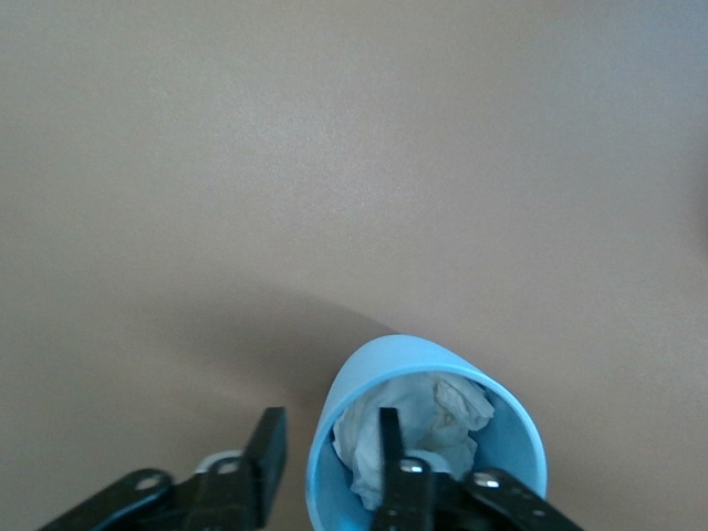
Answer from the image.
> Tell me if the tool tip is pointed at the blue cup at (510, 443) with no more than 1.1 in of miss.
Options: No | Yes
No
